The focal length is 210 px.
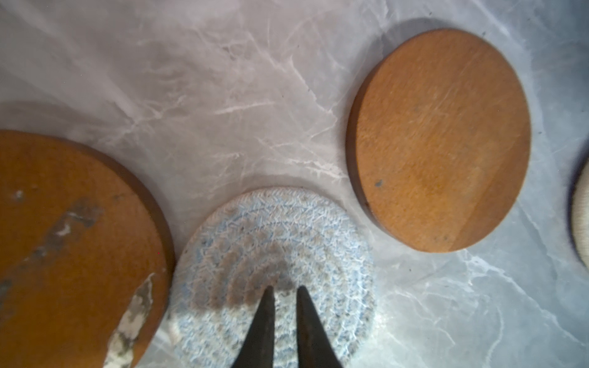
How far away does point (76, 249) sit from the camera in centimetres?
7.8

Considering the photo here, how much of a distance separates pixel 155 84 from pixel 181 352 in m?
0.12

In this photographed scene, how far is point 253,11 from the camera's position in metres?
0.10

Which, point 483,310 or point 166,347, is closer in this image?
point 166,347

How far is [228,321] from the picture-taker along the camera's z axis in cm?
9.8

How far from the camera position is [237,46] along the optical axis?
0.318ft

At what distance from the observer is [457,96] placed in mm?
114

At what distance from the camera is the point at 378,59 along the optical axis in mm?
115

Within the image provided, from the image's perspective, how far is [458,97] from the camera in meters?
0.11

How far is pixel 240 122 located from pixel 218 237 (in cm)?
5.1

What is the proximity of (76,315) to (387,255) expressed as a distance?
0.477ft

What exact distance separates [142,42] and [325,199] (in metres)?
0.11

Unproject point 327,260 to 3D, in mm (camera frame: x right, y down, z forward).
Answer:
(16, 36, 107)

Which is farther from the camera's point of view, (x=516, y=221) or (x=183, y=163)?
(x=516, y=221)

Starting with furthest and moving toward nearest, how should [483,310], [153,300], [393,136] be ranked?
[483,310] → [393,136] → [153,300]

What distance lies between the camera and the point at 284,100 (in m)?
0.10

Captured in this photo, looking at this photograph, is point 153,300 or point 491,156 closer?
point 153,300

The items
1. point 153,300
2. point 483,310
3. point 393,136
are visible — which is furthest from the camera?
point 483,310

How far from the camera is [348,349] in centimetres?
11.3

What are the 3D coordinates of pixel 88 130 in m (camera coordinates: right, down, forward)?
(-0.089, -0.022, 0.086)

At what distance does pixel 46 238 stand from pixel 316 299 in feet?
0.38

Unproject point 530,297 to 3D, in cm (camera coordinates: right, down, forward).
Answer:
(15.9, 7.1, 14.8)

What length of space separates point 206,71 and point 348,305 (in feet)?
0.43
